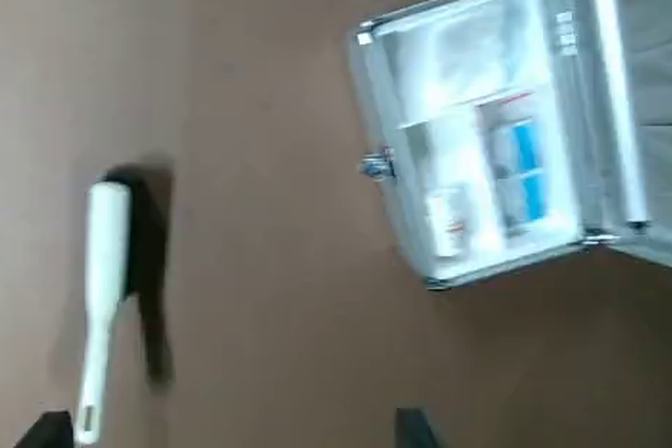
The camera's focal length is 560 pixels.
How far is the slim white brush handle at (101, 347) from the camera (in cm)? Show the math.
True size ≈ 26.4 cm
Opposite edges: (96, 440), (110, 183)
Size in pixels = √((110 − 96)² + (440 − 183)²) = 257 px
Distance from the camera = focal length × true size / size in pixels = 560 × 26.4 / 257 = 57.5 cm
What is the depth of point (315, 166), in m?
0.601
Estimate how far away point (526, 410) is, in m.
0.675
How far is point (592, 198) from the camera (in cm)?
49.1
